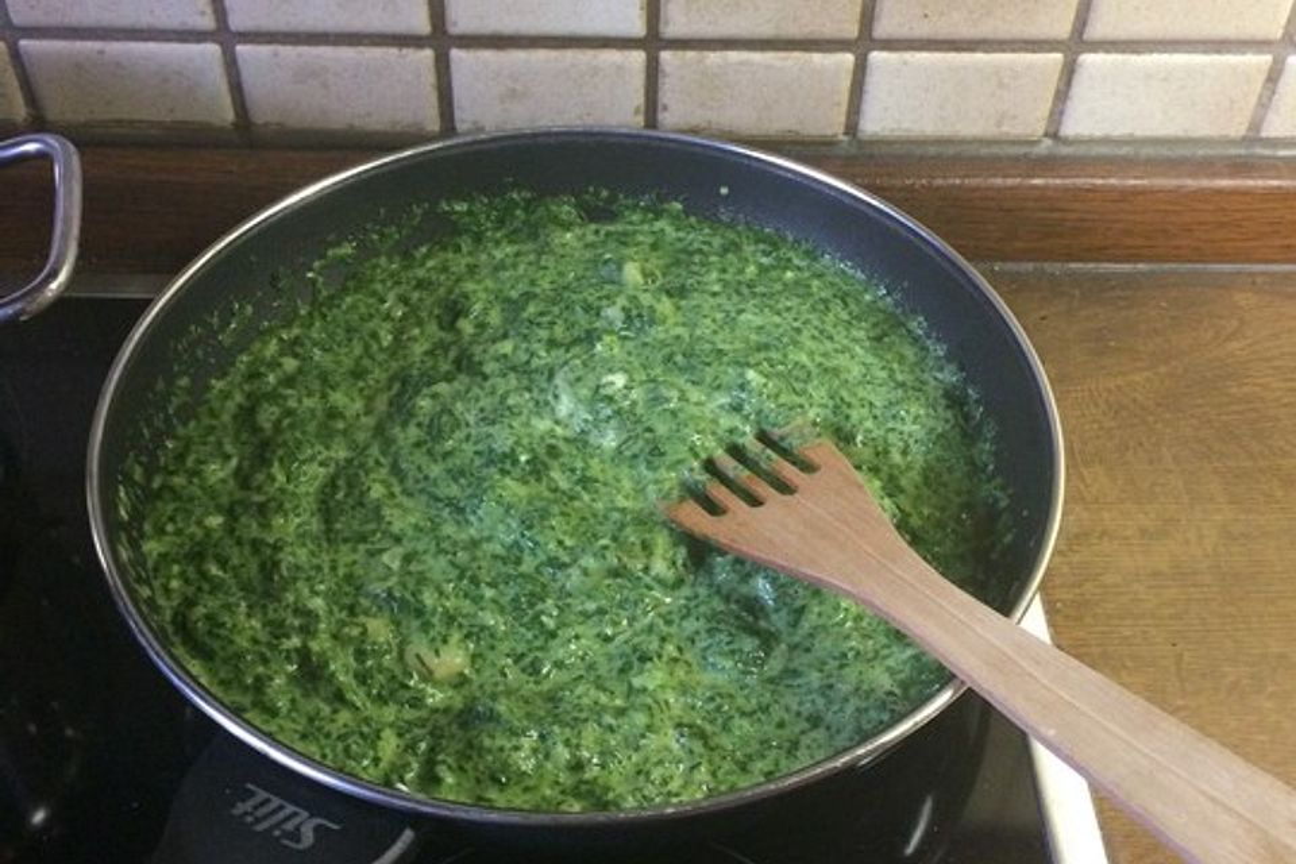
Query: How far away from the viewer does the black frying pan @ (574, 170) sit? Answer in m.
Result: ~0.755 m
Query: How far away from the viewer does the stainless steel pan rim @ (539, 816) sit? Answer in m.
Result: ~0.557 m
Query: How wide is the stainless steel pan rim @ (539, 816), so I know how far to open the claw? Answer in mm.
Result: ~256 mm
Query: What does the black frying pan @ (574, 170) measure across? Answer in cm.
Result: ~30.7 cm
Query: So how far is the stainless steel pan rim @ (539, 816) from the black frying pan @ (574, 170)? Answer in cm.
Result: ~27.3 cm
